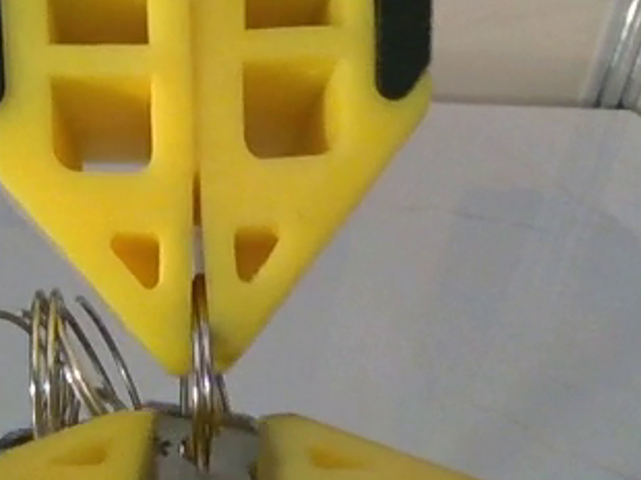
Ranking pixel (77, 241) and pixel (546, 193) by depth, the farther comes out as pixel (546, 193).
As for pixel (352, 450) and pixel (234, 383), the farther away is pixel (234, 383).
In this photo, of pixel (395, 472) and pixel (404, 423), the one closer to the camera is pixel (395, 472).
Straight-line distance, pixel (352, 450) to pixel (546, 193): 53.9 cm.
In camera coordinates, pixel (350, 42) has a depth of 8.5 cm.
